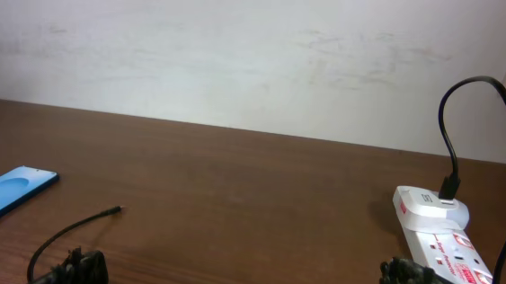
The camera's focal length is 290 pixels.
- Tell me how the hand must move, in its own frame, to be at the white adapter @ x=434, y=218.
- right: 20.6 cm / down: 12.2 cm / forward: 19.7 cm
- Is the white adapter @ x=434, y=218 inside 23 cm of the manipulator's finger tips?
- no
